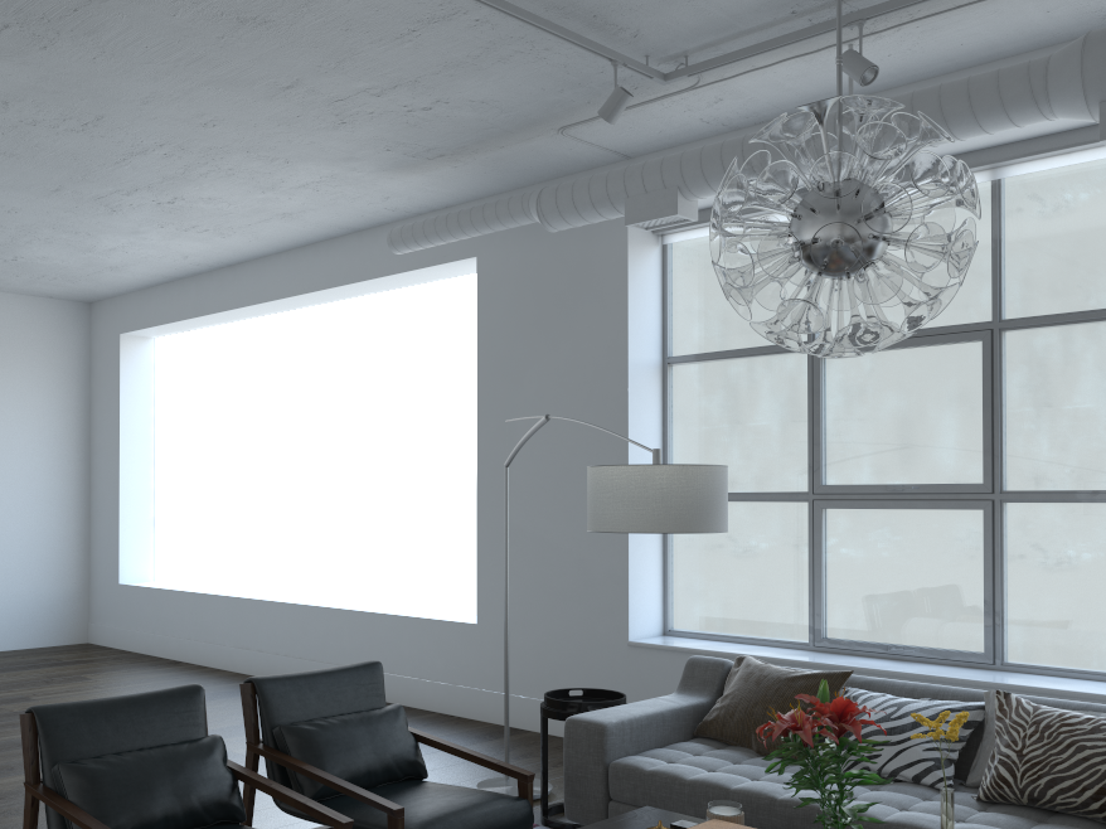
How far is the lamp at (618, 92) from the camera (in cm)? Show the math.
Edge pixels: (617, 61), (601, 118)
Physical span ~ 23.9 cm
Apparent span = sqrt((617 - 601)**2 + (118 - 61)**2) = 59 px
Focal length ~ 1120 px
Depth = focal length * physical span / apparent span = 1120 * 23.9 / 59 = 453.7 cm
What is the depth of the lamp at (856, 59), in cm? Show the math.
Edge pixels: (859, 24), (877, 75)
Physical span ~ 20.1 cm
Apparent span = sqrt((877 - 859)**2 + (75 - 24)**2) = 54 px
Depth = focal length * physical span / apparent span = 1120 * 20.1 / 54 = 416.9 cm
